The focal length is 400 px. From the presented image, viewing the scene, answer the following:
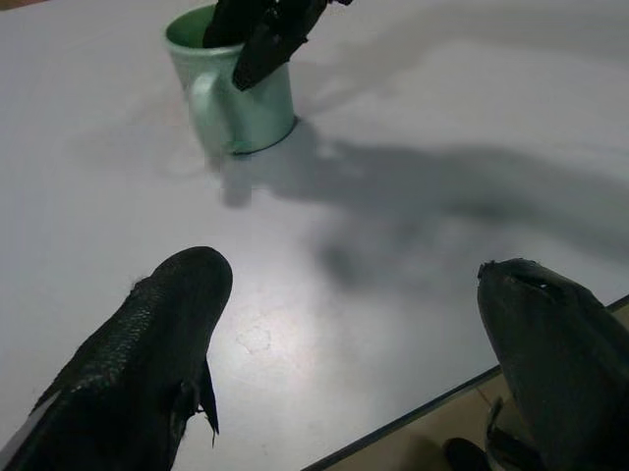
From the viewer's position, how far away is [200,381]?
0.08 m

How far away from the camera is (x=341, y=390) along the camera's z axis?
19.6 centimetres

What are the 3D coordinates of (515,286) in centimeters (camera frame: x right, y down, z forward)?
(4.1, 1.1, 8.3)

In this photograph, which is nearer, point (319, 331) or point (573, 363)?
point (573, 363)

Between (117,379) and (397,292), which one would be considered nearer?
(117,379)

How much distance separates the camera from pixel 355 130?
31.5 cm

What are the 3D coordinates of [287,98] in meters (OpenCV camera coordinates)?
(-0.022, -0.101, 0.295)

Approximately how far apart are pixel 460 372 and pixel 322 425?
71 mm

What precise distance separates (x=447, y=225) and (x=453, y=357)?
84 mm

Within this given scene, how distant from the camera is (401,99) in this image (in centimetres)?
33.5

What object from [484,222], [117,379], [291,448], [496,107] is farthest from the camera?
[496,107]

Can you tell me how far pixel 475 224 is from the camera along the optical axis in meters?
0.25

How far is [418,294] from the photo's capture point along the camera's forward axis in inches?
8.71

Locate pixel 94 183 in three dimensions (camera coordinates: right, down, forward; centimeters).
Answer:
(-17.0, -4.0, 30.4)

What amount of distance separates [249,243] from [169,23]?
16.0 cm

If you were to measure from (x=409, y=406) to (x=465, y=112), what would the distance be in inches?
9.15

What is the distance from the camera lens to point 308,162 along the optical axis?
0.969 ft

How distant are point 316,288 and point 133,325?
17.1cm

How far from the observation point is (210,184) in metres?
0.29

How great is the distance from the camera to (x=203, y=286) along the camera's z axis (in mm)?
83

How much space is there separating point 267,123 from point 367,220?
10.2 cm

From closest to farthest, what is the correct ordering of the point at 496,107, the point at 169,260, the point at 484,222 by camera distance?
the point at 169,260 → the point at 484,222 → the point at 496,107

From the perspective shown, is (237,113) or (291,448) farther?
(237,113)
